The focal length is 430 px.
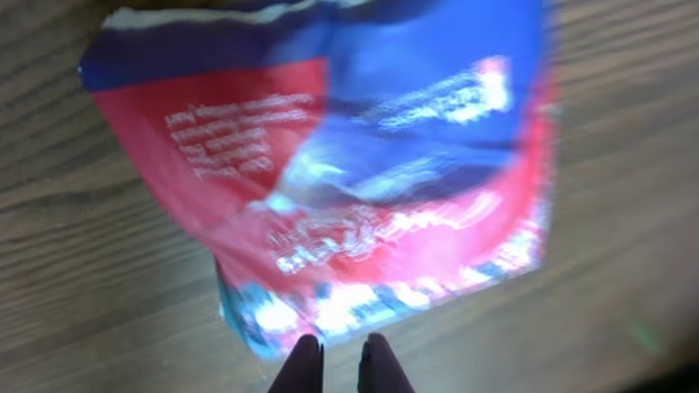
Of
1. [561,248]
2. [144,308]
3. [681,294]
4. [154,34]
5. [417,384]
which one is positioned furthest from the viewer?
[681,294]

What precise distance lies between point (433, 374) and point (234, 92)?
0.841 ft

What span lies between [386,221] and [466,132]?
0.037 metres

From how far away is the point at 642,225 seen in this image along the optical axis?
0.881ft

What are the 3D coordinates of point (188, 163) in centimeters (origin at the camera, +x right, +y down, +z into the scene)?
(-4.4, -0.9, 11.4)

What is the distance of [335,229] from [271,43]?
0.059m

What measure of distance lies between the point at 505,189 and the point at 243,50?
3.69 inches

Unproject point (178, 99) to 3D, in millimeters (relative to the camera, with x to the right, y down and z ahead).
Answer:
(-44, -25, 107)

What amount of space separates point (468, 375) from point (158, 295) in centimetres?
22.6

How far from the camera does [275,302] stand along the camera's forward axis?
0.148 m

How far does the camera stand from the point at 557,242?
256 millimetres

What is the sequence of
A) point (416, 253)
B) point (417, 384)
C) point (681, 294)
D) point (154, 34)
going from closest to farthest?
1. point (154, 34)
2. point (416, 253)
3. point (417, 384)
4. point (681, 294)

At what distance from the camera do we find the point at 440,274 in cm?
15.8

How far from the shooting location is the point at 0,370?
0.649 feet

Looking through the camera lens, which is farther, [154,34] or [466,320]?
[466,320]

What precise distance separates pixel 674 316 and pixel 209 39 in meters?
0.400

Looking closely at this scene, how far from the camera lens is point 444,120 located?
12.7 cm

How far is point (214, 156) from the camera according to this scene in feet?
0.374

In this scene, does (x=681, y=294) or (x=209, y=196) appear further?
(x=681, y=294)

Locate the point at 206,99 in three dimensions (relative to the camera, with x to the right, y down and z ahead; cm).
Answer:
(-3.7, -2.5, 10.9)

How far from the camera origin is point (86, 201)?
0.550 feet

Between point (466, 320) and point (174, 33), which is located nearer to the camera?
point (174, 33)

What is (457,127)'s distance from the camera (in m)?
0.129
